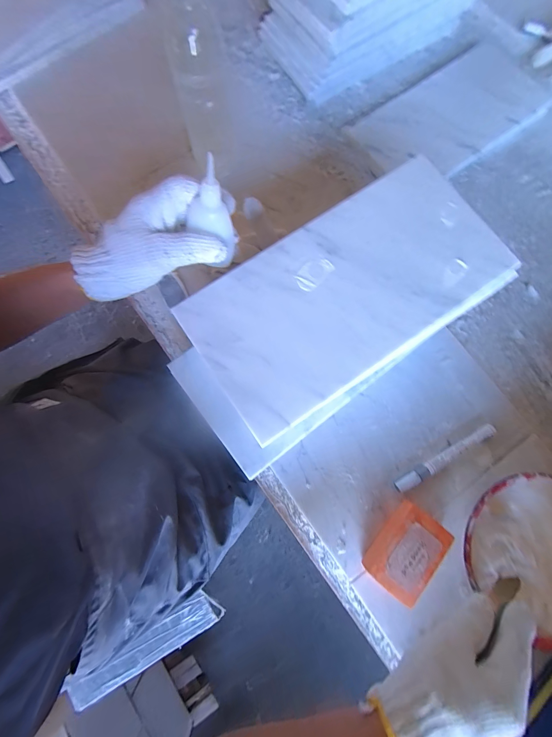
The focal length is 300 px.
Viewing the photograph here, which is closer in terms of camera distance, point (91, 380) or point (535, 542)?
point (535, 542)

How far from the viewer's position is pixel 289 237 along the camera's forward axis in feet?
0.956

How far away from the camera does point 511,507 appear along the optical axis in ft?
1.081

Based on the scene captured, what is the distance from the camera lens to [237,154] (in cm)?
43.3

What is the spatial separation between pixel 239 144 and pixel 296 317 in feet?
1.046

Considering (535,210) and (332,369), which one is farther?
(535,210)

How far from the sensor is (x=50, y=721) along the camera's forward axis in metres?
0.640

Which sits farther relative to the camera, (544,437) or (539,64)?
(539,64)

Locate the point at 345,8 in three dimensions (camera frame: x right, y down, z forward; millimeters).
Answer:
(91, -471, 391)

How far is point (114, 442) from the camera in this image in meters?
0.357

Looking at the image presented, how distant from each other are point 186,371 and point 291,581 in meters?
1.075

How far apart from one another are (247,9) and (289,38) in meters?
0.122

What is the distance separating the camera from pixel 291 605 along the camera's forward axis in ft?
3.377

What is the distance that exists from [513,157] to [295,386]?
0.545 m

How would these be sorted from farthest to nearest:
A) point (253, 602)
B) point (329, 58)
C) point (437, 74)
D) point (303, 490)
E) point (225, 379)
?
point (253, 602) > point (437, 74) > point (329, 58) > point (303, 490) > point (225, 379)

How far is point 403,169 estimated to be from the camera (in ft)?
1.001

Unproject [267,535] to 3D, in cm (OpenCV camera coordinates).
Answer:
(-3.3, 63.5, 113.4)

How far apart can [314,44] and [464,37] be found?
30.5 centimetres

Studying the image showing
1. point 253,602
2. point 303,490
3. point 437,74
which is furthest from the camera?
point 253,602

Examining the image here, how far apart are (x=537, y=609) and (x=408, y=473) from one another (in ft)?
0.550

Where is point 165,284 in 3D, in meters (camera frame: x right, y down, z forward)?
(-0.151, -0.114, 0.406)

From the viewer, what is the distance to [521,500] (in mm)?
327

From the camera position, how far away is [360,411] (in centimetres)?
38.6
